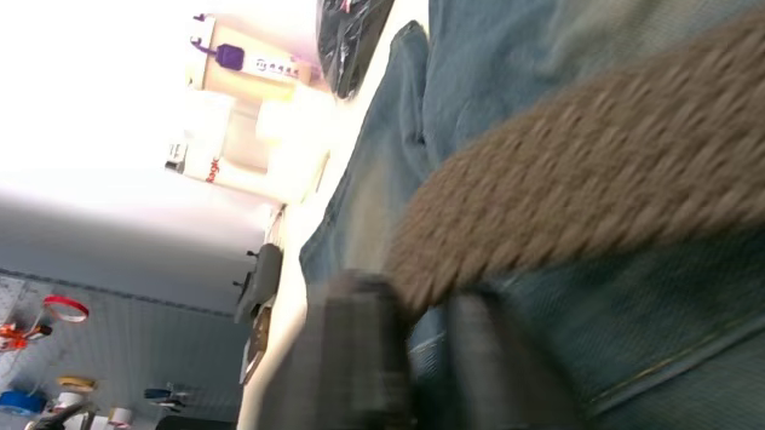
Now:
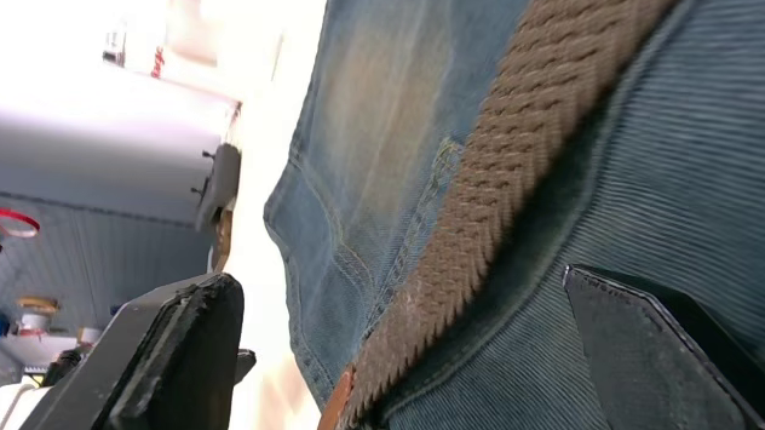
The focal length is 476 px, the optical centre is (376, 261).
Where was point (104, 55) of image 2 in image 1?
[167, 163]
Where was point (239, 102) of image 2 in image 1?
[283, 204]
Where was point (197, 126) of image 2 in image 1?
[244, 225]
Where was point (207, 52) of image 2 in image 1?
[259, 162]
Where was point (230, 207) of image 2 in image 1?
[269, 304]
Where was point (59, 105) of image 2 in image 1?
[122, 205]
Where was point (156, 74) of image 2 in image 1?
[211, 179]
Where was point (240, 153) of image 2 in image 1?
[282, 252]
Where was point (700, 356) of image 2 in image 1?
on the gripper
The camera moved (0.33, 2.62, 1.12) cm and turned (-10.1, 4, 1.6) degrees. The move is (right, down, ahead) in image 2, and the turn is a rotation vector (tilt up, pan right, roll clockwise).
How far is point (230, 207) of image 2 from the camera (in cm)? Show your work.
Match in image 1: (269, 304)
Lens distortion: small
With the camera's turn undone = (269, 304) rotated by (10.1, -4, -1.6) degrees = (234, 223)
Shift in y = 223 - 207 = 16 px
Pixels from centre = 223 - 261 = -38 px
Depth = (focal length * move down - pixels from centre * move ahead) / shift = (476 * 2.62 - (-38) * 1.12) / 16 = (1247.12 - (-42.56)) / 16 = 1289.68 / 16 = 80.6 cm
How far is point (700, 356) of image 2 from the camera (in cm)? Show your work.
Match in image 1: it moves with the camera, so can't triangulate
Estimated depth: about 6.2 cm
